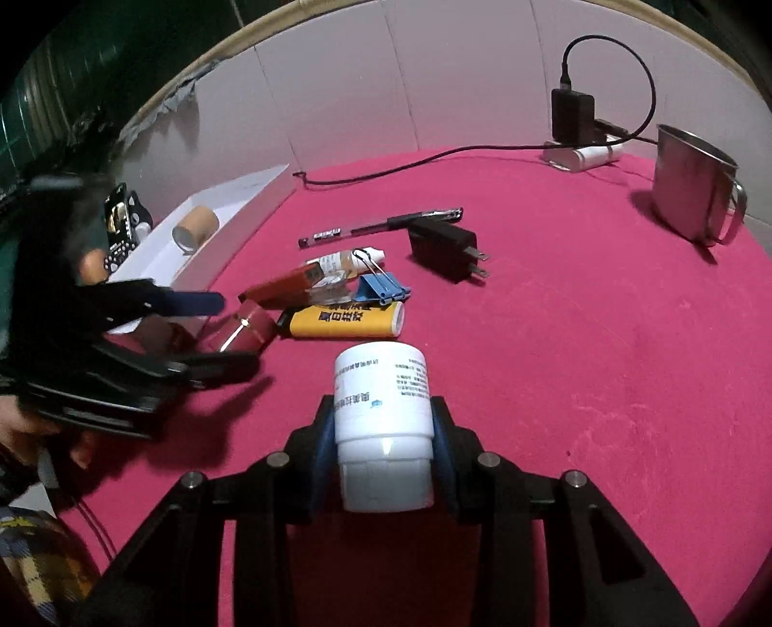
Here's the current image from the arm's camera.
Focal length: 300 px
Along the viewing direction, how far away is the black plug at (443, 247)? In millimetres, please. Digits only.
Answer: 170
Is the white bottle at (384, 427)'s width under 70 mm?
Answer: Yes
Find the distance between the white bottle at (384, 427) and the camera. In millimetres, please. Digits only.
Answer: 91
